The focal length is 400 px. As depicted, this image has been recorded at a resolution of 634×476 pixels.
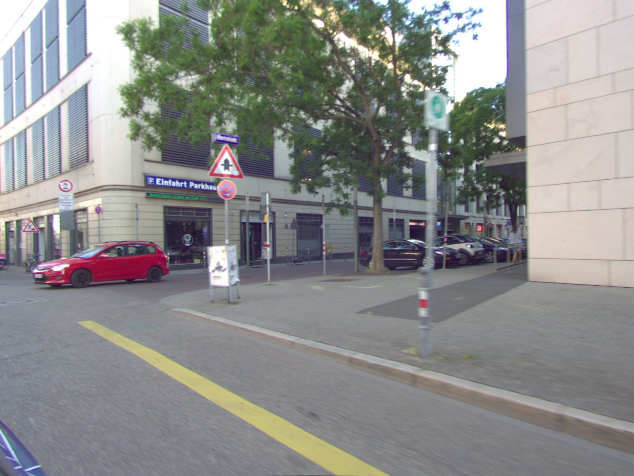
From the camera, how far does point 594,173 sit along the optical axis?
9.11 m

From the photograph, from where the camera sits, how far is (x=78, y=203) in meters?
21.6

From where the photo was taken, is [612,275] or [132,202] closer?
[612,275]

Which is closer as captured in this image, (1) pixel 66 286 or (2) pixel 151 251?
(1) pixel 66 286

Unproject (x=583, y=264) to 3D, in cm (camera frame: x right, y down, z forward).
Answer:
(624, 61, 929)

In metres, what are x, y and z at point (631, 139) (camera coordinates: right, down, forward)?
(6.81, -2.08, 8.61)

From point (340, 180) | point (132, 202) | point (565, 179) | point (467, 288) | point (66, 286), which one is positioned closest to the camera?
point (467, 288)

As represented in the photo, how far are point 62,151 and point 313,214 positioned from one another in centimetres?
1664

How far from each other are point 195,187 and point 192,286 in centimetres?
1207

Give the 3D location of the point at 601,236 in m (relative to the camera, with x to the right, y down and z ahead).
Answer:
(6.47, -0.04, 9.06)

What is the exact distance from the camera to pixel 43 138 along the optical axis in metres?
25.9

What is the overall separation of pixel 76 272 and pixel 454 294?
37.3 ft

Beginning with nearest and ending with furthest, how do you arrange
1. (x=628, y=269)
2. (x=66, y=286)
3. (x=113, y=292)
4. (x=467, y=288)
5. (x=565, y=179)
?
(x=467, y=288) < (x=628, y=269) < (x=565, y=179) < (x=113, y=292) < (x=66, y=286)

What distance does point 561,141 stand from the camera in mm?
9562

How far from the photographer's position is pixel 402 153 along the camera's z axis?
1657 centimetres

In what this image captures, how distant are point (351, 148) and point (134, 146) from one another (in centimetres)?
1090

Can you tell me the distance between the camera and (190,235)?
2205 centimetres

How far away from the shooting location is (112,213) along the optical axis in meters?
19.1

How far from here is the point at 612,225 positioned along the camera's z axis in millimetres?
8890

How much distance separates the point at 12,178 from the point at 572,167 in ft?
121

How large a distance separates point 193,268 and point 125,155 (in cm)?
633

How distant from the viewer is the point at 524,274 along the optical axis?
31.9 ft

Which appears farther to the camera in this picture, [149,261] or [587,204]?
[149,261]
